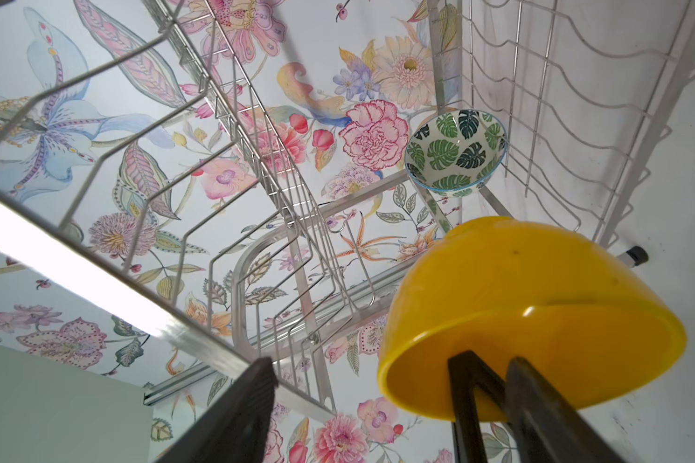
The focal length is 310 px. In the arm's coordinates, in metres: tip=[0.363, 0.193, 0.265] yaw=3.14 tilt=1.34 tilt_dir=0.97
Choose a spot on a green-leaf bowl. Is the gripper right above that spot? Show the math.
Green-leaf bowl: pixel (456, 152)
Spot straight below the gripper: (580, 278)
Error right in the picture ≈ -0.109 m
Error up in the picture ≈ -0.303 m (measured in the arm's xy plane; from this camera angle, the point appears above the landing spot)
Picture right, in the arm's axes = (cos(yaw), sin(yaw)) = (cos(3.14), sin(3.14)) = (-1.000, 0.002)
Picture up, in the arm's axes = (-sin(yaw), cos(yaw)) = (-0.002, -1.000)
Move = error right * picture right + error up * picture up = -0.109 * (-1.000, 0.002) + (-0.303) * (-0.002, -1.000) = (0.110, 0.303) m
Goal = tip + move = (0.363, 0.193) + (0.110, 0.303) = (0.473, 0.496) m
Length of the move = sqrt(0.110^2 + 0.303^2) = 0.322 m
Lined up (within 0.02 m)? 0.322 >= 0.02, so no
